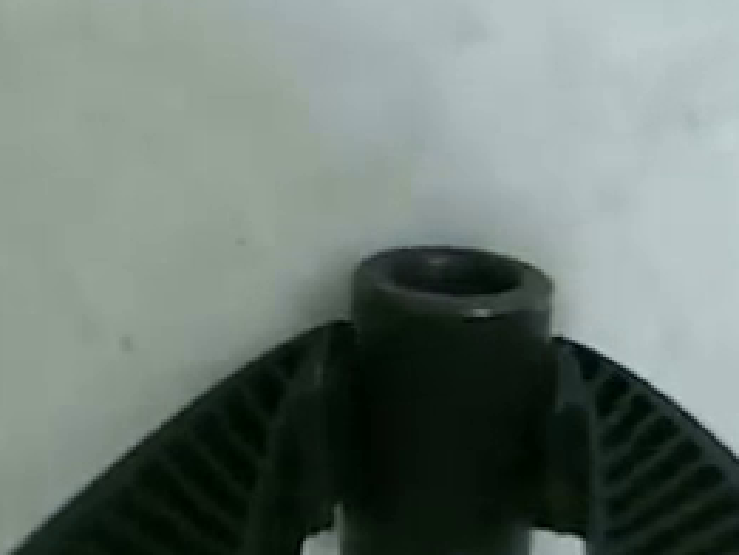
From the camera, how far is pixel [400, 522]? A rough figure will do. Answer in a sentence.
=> That's 0.12 metres.
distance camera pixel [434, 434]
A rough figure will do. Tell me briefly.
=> 0.12 metres, roughly.
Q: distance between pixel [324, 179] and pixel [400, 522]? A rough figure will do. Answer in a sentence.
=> It's about 0.03 metres.
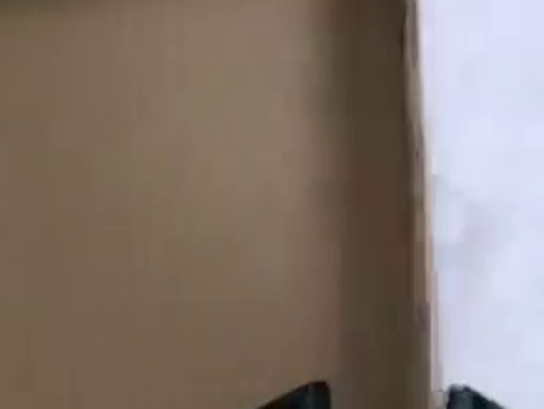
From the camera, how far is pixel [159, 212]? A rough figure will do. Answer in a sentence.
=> That's 0.19 metres.
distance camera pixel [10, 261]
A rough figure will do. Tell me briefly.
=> 0.20 metres, roughly.
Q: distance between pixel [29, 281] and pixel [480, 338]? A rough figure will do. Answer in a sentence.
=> It's about 0.10 metres.
